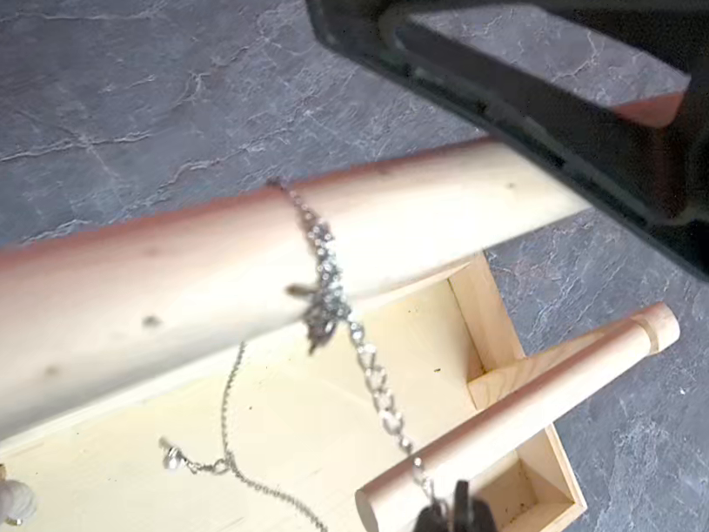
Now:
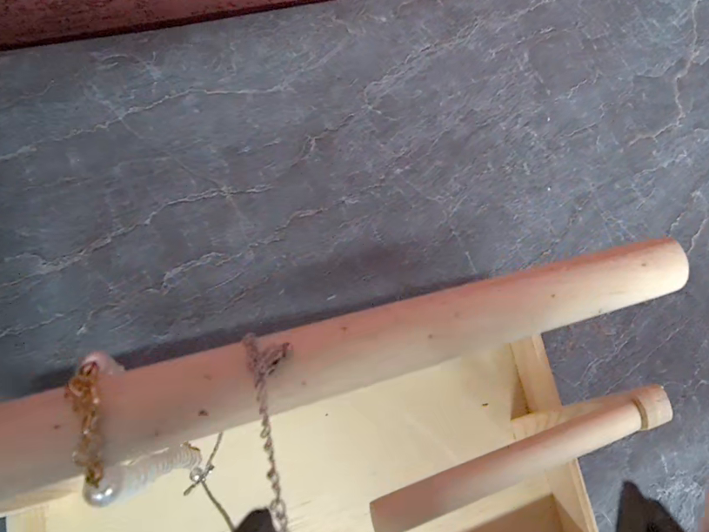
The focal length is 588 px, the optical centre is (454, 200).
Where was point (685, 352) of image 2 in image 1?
[627, 290]
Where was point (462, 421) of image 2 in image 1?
[416, 392]
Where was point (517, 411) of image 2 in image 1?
[472, 372]
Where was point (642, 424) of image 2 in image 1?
[651, 347]
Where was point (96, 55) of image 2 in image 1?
out of view
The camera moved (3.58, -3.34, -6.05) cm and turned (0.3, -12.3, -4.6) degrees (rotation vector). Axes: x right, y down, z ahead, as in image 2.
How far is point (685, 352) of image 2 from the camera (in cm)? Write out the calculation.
Match in image 1: (627, 290)
Lens distortion: small, but non-square pixels can throw off triangulation
Depth by eye: about 48.1 cm
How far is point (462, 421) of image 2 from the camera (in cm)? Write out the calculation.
Match in image 1: (416, 392)
Lens distortion: small, but non-square pixels can throw off triangulation
Depth by eye: about 39.8 cm
